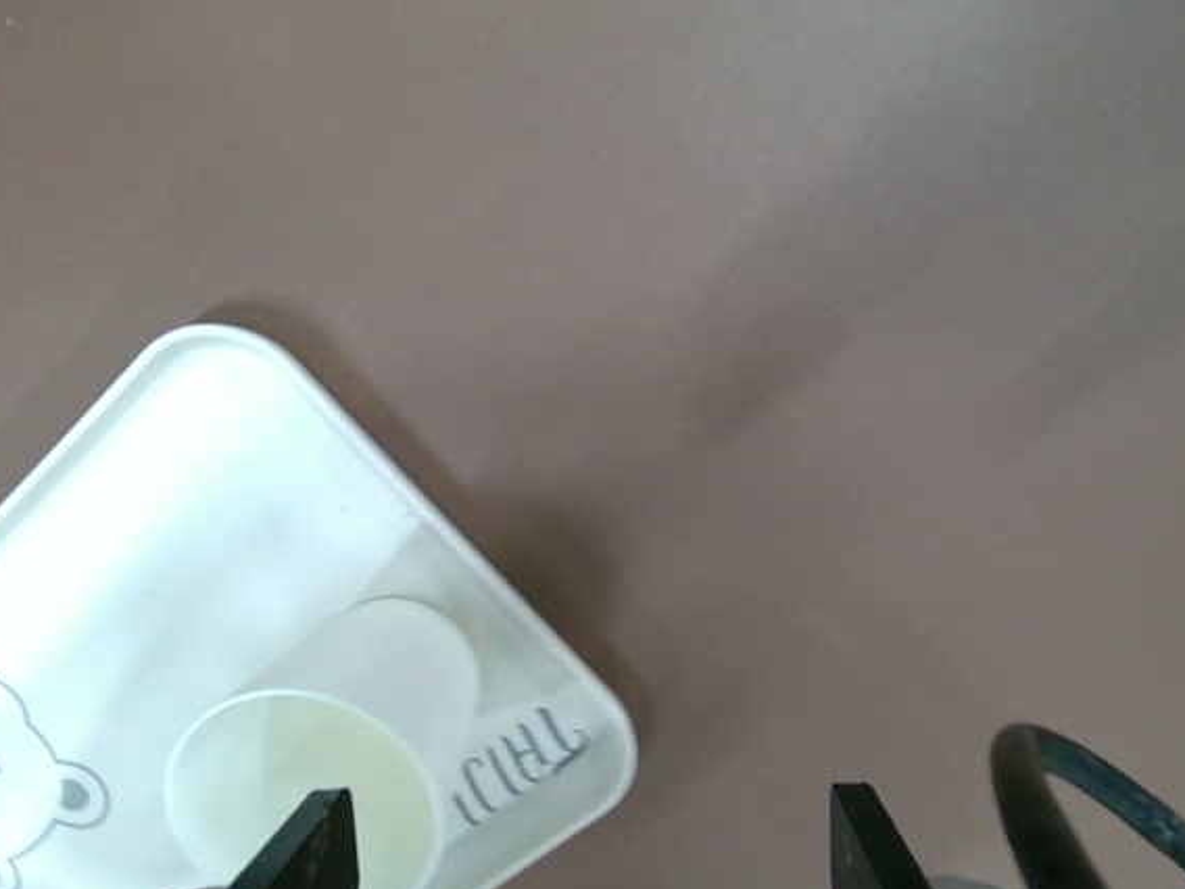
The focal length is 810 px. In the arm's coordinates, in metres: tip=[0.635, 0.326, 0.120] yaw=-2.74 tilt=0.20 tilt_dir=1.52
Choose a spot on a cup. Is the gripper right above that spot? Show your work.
Cup: pixel (364, 710)
Going straight down, the gripper lands at: (641, 573)
Gap right in the image ≈ -0.068 m
Gap up in the image ≈ -0.010 m
Image right, in the arm's axes = (cos(yaw), sin(yaw)) = (cos(-2.74), sin(-2.74)) = (-0.920, -0.391)
Image up, in the arm's axes = (-sin(yaw), cos(yaw)) = (0.391, -0.920)
Move = gap right × image right + gap up × image up = -0.068 × (-0.920, -0.391) + (-0.010) × (0.391, -0.920) = (0.059, 0.036) m
New position = tip + move = (0.635, 0.326) + (0.059, 0.036) = (0.694, 0.362) m
Distance to move = √(0.059² + 0.036²) = 0.069 m
Lined up (within 0.02 m)? 0.069 ≥ 0.02, so no
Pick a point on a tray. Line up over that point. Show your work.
Tray: pixel (215, 512)
Going straight down, the gripper lands at: (641, 573)
Gap right in the image ≈ -0.147 m
Gap up in the image ≈ 0.022 m
Image right, in the arm's axes = (cos(yaw), sin(yaw)) = (cos(-2.74), sin(-2.74)) = (-0.920, -0.391)
Image up, in the arm's axes = (-sin(yaw), cos(yaw)) = (0.391, -0.920)
Move = gap right × image right + gap up × image up = -0.147 × (-0.920, -0.391) + 0.022 × (0.391, -0.920) = (0.144, 0.037) m
New position = tip + move = (0.635, 0.326) + (0.144, 0.037) = (0.779, 0.363) m
Distance to move = √(0.144² + 0.037²) = 0.149 m
Lined up before the move (within 0.02 m)? 0.149 ≥ 0.02, so no
